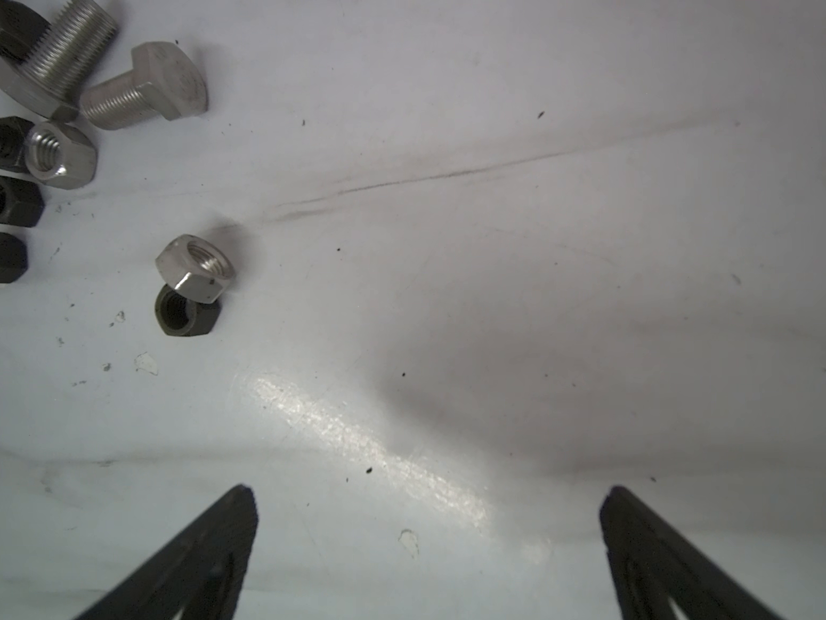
Question: Is the silver nut at <194, 267> within a radius of 8 centimeters around the gripper fingertips? Answer yes or no.
Answer: no

Question: How far must I push the gripper forward so the fingertips line up with the black hex nut at <9, 198>? Use centimetres.
Answer: ~10.5 centimeters

Question: what sideways move puts the gripper in line with the black hex nut at <9, 198>? Use centimetres.
Answer: left by 18.6 centimeters

